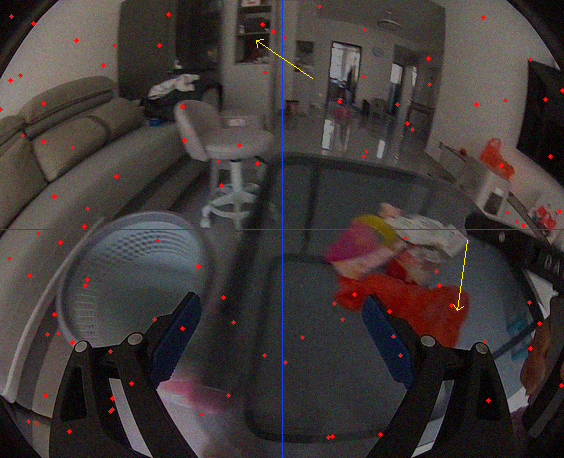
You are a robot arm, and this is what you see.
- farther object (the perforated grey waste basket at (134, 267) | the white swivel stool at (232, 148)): The white swivel stool.
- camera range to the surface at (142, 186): 626 millimeters.
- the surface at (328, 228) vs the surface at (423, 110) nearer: The surface at (328, 228).
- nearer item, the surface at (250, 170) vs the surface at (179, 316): The surface at (179, 316).
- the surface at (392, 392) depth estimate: 166 millimeters.
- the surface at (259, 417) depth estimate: 149 millimeters.
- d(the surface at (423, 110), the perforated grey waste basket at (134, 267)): 4897 millimeters.
